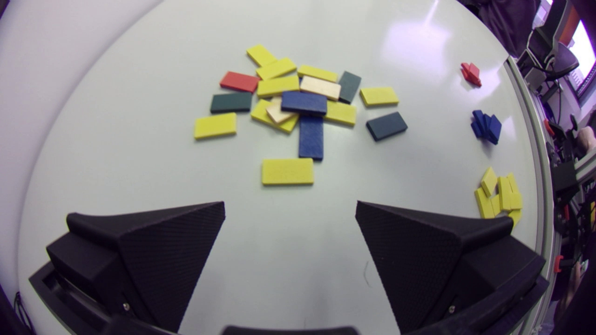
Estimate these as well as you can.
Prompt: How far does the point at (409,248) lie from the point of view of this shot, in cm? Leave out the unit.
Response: 6.1

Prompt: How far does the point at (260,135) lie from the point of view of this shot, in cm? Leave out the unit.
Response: 19.1

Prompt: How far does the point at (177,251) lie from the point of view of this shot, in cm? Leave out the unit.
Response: 6.2

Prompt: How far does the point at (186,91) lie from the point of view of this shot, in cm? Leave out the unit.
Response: 21.6

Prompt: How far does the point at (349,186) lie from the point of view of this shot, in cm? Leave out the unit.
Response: 17.1

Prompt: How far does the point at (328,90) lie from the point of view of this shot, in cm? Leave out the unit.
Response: 20.2

